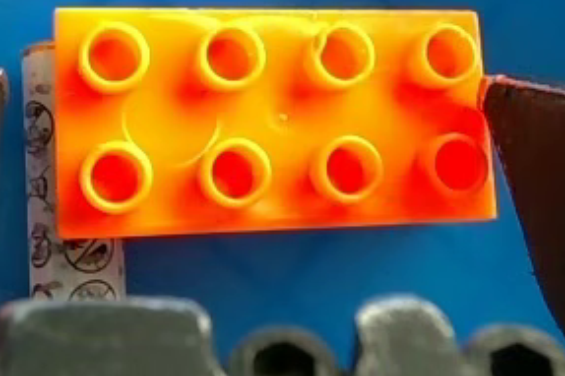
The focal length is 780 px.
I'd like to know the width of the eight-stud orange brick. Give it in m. 0.029 metres, roughly.
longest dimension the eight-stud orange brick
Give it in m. Probably 0.059 metres.
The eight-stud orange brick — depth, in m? Depth: 0.102 metres.
